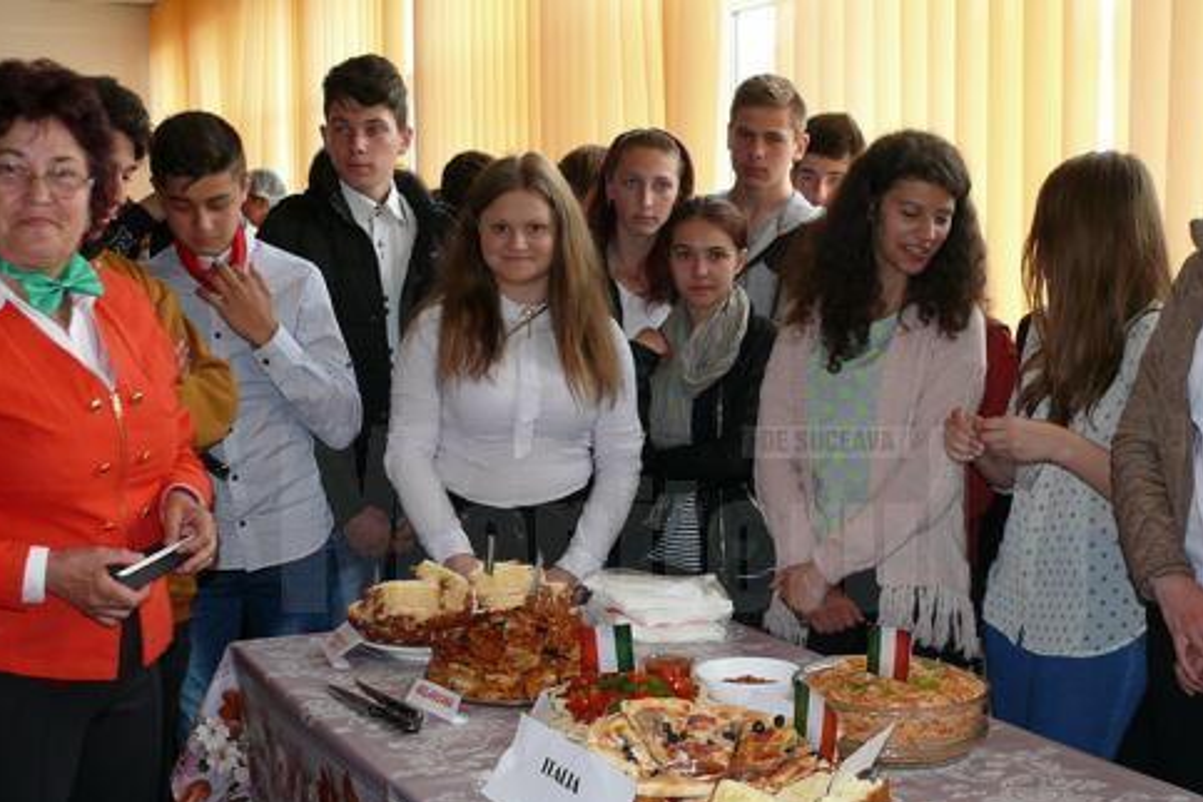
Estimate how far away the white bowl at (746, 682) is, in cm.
168.2
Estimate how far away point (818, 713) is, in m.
1.419
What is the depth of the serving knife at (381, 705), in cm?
173.3
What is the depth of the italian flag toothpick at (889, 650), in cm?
162.7
